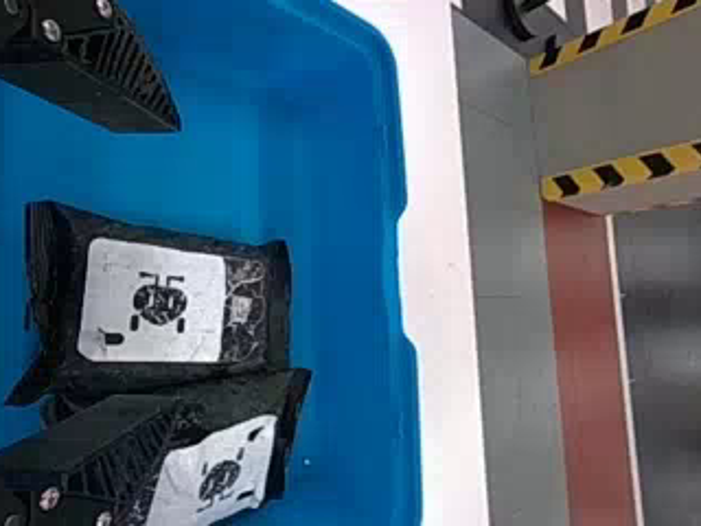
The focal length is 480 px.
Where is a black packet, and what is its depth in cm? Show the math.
Pixel: (154, 296)
Edges: (28, 303), (287, 329)
Size in pixels = sqrt((287 - 28)**2 + (329 - 303)**2) = 260 px
Physical size ~ 13.0 cm
Distance from the camera = focal length * physical size / size in pixels = 480 * 13.0 / 260 = 24.0 cm
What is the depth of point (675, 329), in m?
3.620
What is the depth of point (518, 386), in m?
1.931
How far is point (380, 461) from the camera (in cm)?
28.3
